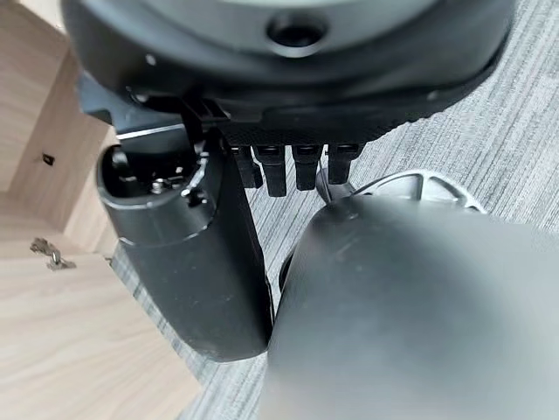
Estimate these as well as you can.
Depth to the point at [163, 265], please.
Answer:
Approximately 6.5 centimeters.
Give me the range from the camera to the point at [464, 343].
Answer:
Approximately 4.6 centimeters.
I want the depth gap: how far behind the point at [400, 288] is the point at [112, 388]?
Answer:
Approximately 38.3 centimeters.
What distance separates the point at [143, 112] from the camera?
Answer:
Approximately 5.4 centimeters.
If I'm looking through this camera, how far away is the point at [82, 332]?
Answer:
Approximately 47.4 centimeters.
